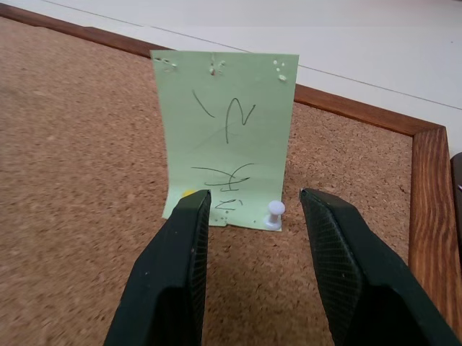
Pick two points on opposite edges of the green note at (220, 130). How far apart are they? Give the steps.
Real span ≈ 6.9 cm
Opposite edges: (217, 225), (224, 52)
Span in pixels = √((224 - 217)² + (225 - 52)²) = 173 px
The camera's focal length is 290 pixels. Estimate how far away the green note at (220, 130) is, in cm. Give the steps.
Distance from the camera = focal length × real span / span in pixels = 290 × 6.9 / 173 = 11.6 cm
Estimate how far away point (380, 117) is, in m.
0.177
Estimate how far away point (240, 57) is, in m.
0.102
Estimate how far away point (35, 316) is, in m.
0.093
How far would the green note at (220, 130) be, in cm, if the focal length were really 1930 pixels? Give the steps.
Distance from the camera = focal length × real span / span in pixels = 1930 × 6.9 / 173 = 77.0 cm
